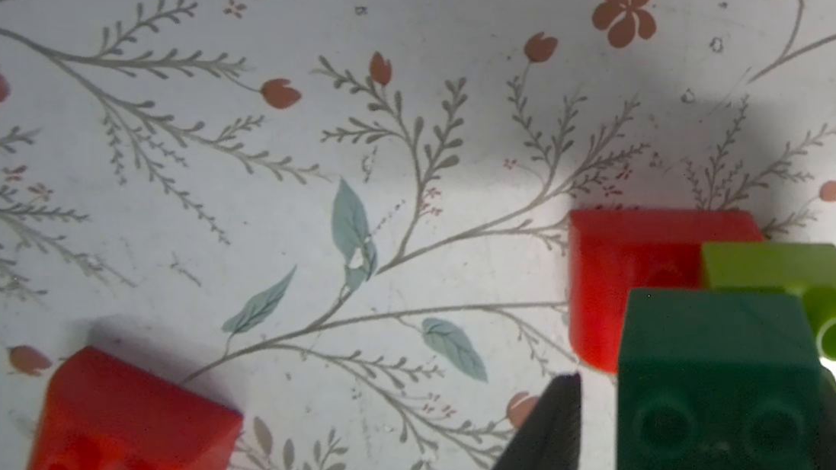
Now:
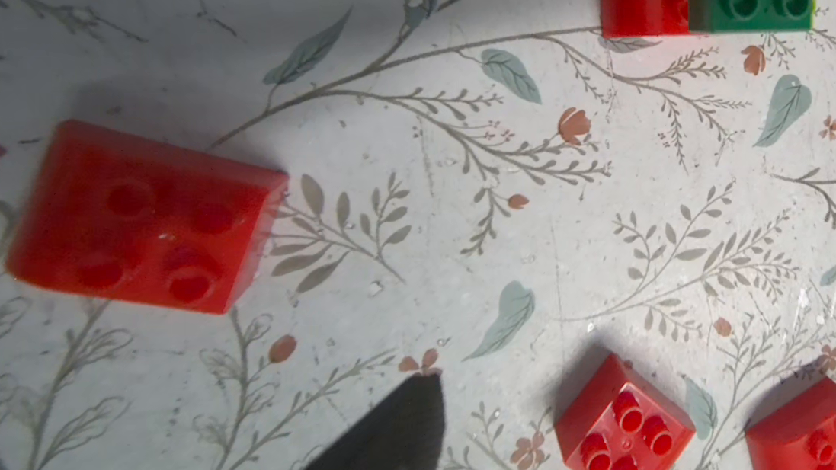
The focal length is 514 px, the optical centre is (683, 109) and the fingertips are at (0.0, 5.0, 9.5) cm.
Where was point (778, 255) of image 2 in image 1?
out of view
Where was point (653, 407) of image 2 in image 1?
out of view
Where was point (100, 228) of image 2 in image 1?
out of view
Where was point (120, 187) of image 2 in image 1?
[56, 464]
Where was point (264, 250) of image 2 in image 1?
out of view
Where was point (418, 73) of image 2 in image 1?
[358, 336]
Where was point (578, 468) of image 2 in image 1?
out of view
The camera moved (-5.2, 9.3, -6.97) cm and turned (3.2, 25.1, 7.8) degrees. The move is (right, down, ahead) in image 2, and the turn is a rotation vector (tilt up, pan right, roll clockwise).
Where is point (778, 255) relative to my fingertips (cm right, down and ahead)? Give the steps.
Same point in image 1: out of view, so can't triangulate
Depth by eye: about 22.4 cm
Right of the camera: about 4.2 cm
Down from the camera: about 5.9 cm
From the fingertips = (right, down, depth) - fingertips = (4.2, 5.9, 22.4) - (0.0, 5.0, 9.5) = (4.2, 0.9, 12.9) cm
Between the fingers? no
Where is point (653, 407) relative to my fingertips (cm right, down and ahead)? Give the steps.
Same point in image 1: out of view, so can't triangulate
Depth by eye: about 18.3 cm
Right of the camera: about -1.1 cm
Down from the camera: about 10.0 cm
From the fingertips = (right, down, depth) - fingertips = (-1.1, 10.0, 18.3) - (0.0, 5.0, 9.5) = (-1.1, 5.0, 8.8) cm
Between the fingers? no
